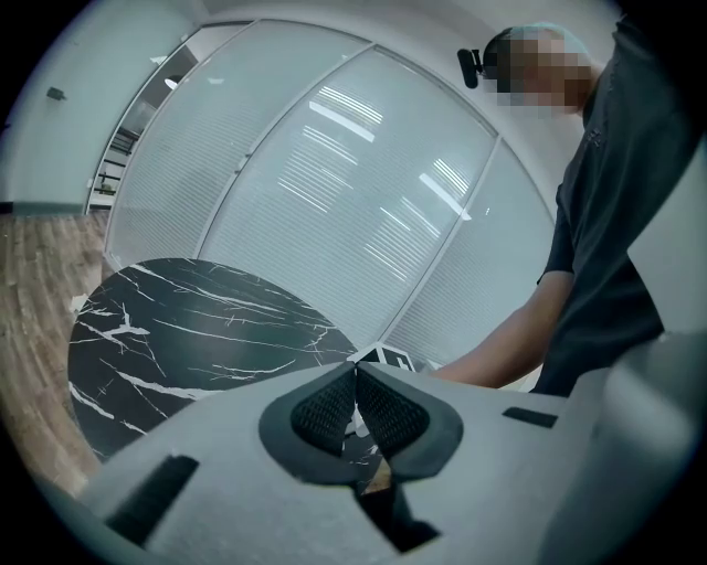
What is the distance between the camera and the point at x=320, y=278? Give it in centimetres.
79.9 cm
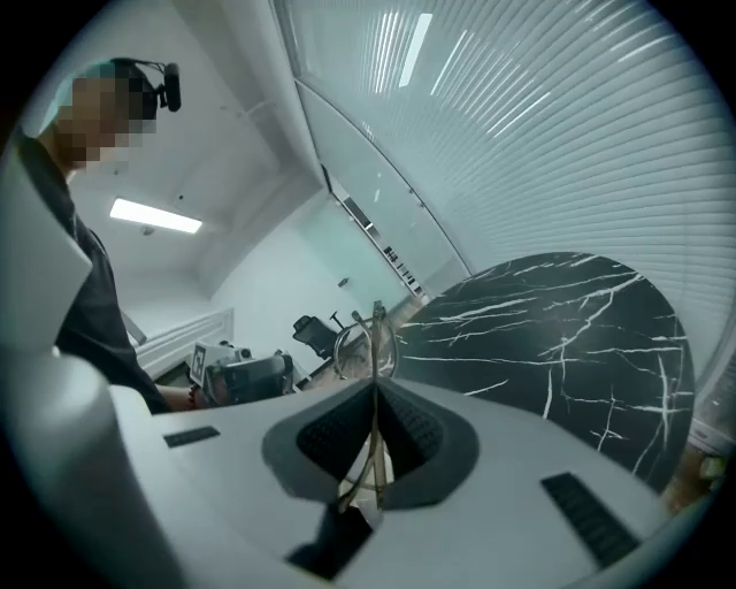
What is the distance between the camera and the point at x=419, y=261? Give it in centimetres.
149.6 cm
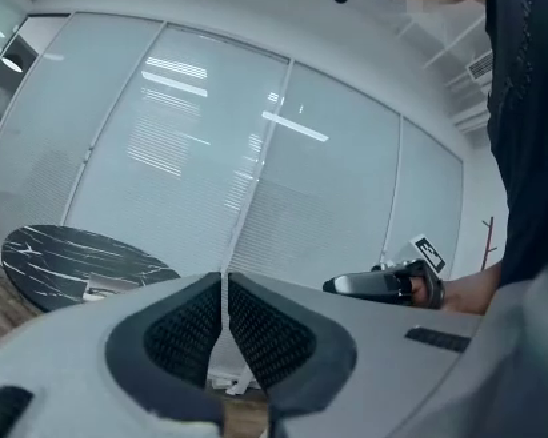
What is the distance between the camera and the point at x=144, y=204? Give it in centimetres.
105.2 cm
